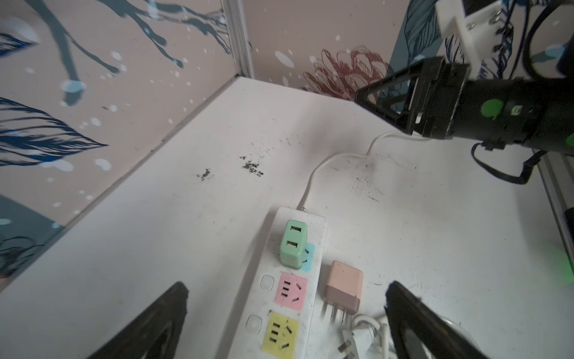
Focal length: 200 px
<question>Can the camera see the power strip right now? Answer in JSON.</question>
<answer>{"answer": true}</answer>
